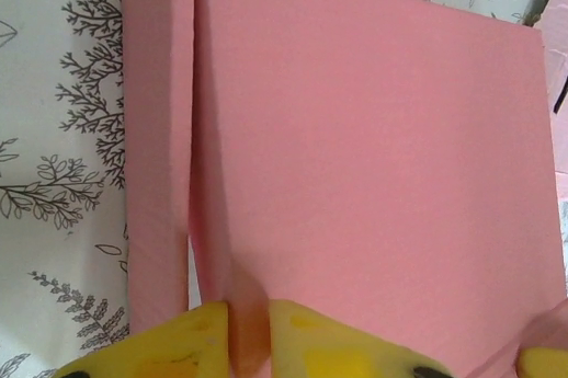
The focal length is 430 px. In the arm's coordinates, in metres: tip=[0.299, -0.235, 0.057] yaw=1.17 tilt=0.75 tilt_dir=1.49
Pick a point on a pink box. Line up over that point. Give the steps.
Pink box: at (350, 134)
Spot straight below the gripper: (251, 323)
Offset right in the picture ≈ 0.039 m
Offset up in the picture ≈ 0.037 m
Picture right, in the arm's axes = (cos(yaw), sin(yaw)) = (cos(1.17), sin(1.17)) = (0.390, 0.921)
Picture up, in the arm's axes = (-sin(yaw), cos(yaw)) = (-0.921, 0.390)
Move = offset right × picture right + offset up × picture up = 0.039 × (0.390, 0.921) + 0.037 × (-0.921, 0.390) = (-0.019, 0.050) m
New position = tip + move = (0.299, -0.235) + (-0.019, 0.050) = (0.280, -0.185) m
Distance to move = √((-0.019)² + 0.050²) = 0.053 m
Already lined up (within 0.02 m)? 0.053 ≥ 0.02, so no
